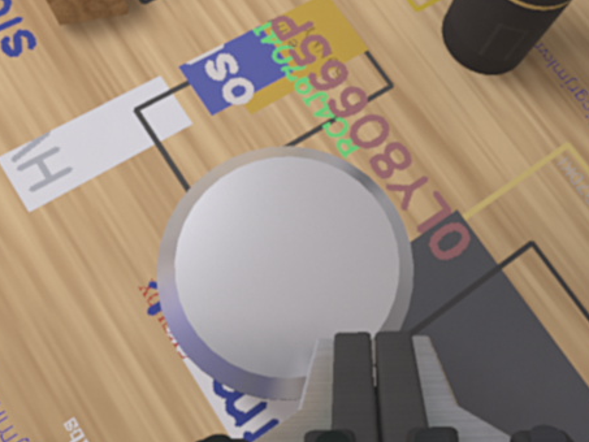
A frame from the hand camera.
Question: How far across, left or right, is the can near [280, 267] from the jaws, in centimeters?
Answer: About 1.8 cm to the left, I think.

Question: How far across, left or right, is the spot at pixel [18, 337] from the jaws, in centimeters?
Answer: About 13.0 cm to the left, I think.

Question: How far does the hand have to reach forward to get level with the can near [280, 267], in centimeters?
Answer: 1.8 cm or so.

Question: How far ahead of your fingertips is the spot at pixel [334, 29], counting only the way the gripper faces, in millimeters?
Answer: The spot at pixel [334, 29]: 212 mm.

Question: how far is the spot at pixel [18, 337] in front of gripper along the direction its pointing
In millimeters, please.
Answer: About 110 mm.

